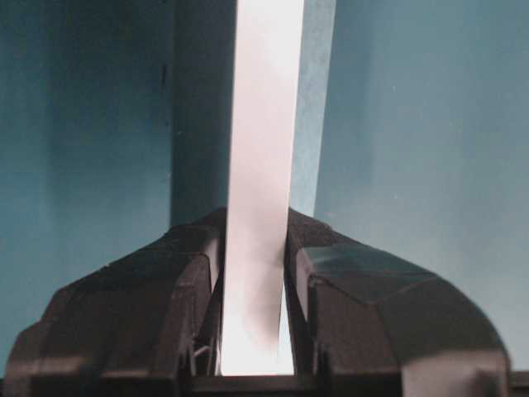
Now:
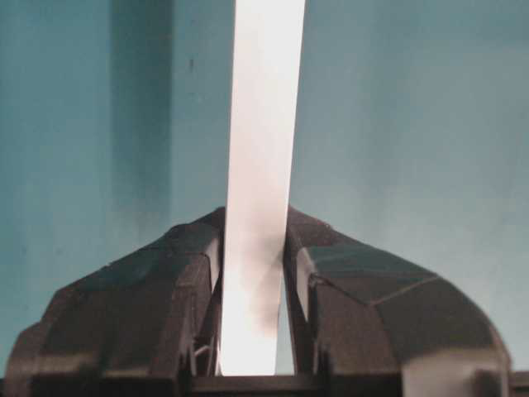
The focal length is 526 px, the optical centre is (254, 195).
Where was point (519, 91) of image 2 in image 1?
out of view
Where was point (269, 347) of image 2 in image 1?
moved
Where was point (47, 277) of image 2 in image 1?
out of view
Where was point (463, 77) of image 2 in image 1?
out of view
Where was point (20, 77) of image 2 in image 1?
out of view
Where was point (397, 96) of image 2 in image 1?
[490, 138]
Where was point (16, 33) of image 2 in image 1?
out of view
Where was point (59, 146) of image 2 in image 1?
out of view
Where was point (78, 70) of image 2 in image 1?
out of view
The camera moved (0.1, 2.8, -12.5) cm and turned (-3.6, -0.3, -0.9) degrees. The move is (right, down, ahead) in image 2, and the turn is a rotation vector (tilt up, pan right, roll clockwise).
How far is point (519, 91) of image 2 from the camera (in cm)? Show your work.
In image 1: out of view, so can't triangulate
Estimated depth ≈ 30.3 cm
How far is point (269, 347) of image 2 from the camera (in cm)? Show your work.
In image 1: it moved, so can't triangulate
Estimated depth ≈ 14.2 cm
